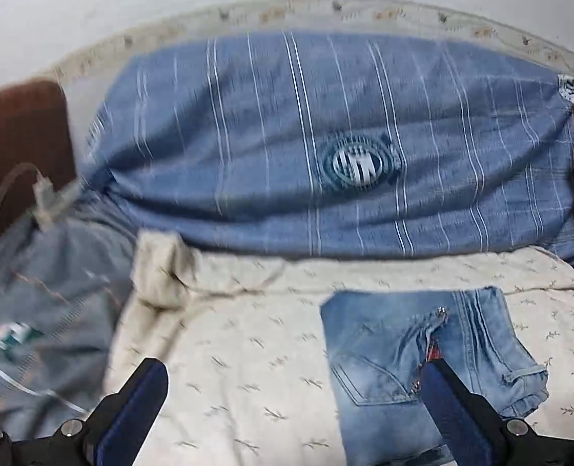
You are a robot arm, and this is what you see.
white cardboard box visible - No
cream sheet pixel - (242, 433)
